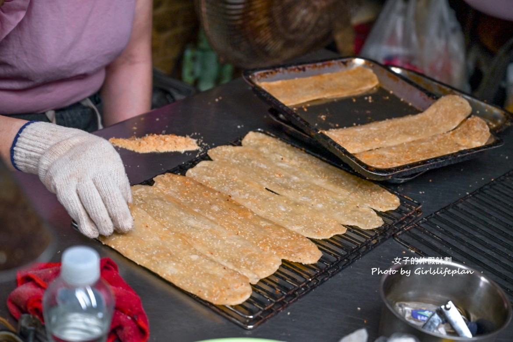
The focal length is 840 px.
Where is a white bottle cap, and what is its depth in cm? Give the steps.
Position in the image: (80, 266)
Endpoints: (79, 285), (81, 245)
Size in the image = sqrt((81 - 79)**2 + (285 - 245)**2) = 40 px
Real size ~ 3.9 cm
Distance from the camera = focal length * real size / size in the image = 840 * 3.9 / 40 = 81.9 cm
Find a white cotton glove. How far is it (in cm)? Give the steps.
Position in the image: (78, 175)
Endpoints: (24, 126), (132, 226)
Size in the image = sqrt((132 - 24)**2 + (226 - 126)**2) = 147 px
Real size ~ 18.9 cm
Distance from the camera = focal length * real size / size in the image = 840 * 18.9 / 147 = 108.0 cm
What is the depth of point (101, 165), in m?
1.075
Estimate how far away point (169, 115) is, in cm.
143.3
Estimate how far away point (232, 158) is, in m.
1.290
